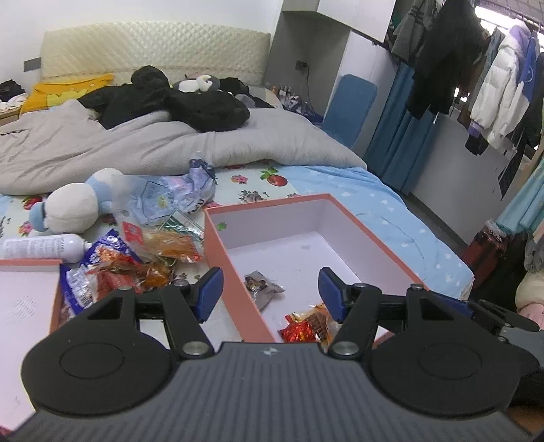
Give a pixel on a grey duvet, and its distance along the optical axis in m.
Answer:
[136, 146], 0.644 m

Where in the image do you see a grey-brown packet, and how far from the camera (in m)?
(261, 286), 0.444 m

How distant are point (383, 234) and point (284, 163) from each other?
42.8 cm

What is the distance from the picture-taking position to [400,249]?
2.221ft

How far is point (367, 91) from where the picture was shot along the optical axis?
5.181ft

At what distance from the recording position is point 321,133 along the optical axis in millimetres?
1125

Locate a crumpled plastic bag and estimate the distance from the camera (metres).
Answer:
(169, 198), 0.600 metres

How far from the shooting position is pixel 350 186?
920mm

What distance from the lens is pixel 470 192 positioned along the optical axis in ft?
5.664

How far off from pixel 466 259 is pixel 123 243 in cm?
191.5

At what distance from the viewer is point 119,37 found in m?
1.215

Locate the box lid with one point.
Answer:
[23,298]

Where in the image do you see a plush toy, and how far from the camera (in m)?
(75,206), 0.401 m

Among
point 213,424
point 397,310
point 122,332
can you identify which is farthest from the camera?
point 397,310

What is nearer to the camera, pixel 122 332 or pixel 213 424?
pixel 213 424

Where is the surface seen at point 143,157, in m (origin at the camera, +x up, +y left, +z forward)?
(0.156, 0.358, 0.634)

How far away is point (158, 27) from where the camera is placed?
1311 mm

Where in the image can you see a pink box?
[235, 269]

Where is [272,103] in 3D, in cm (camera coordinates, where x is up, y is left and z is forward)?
(74.9, -0.7, 162.0)

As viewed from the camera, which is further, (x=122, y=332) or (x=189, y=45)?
(x=189, y=45)

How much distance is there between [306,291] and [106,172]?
524 mm

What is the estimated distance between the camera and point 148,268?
0.407 metres

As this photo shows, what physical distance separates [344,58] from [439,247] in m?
1.603
